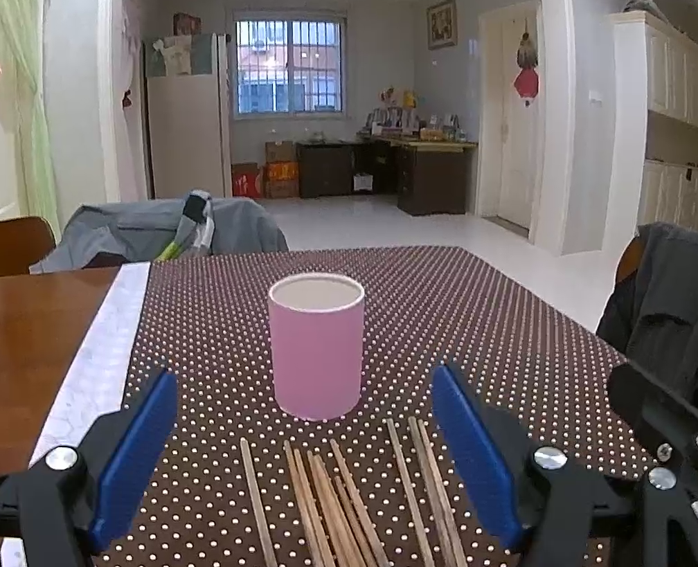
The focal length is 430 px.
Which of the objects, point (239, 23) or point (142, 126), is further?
point (239, 23)

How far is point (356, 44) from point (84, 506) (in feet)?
17.09

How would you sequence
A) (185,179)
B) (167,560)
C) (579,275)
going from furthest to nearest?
1. (185,179)
2. (579,275)
3. (167,560)

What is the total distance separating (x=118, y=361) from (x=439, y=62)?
15.276 feet

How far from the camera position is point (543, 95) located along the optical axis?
2.80m

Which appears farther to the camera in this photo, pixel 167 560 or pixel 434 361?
pixel 434 361

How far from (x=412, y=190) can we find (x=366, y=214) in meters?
0.49

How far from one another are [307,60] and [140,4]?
212.1cm

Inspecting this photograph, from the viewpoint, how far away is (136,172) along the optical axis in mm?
2735

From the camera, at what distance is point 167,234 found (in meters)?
0.79

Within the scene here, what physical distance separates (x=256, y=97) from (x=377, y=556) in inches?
190.23

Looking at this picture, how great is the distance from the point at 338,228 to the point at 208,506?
10.927 ft

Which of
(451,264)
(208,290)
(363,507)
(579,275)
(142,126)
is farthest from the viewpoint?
(142,126)

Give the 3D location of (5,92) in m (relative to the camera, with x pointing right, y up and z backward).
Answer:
(-1.606, 0.897, -1.370)

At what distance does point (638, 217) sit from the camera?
2726 millimetres

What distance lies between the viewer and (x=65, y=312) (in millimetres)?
503

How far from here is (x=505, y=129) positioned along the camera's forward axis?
3.57 m

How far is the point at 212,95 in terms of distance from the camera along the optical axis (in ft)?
10.69

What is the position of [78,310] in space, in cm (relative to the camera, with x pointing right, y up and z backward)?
(-37.5, -4.2, -50.9)

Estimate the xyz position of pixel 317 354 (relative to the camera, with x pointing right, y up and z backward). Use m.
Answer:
(-0.024, -0.056, -0.331)

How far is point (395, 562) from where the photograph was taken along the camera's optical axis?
0.23 metres

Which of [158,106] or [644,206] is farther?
[158,106]

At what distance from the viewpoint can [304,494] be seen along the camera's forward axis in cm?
27.3
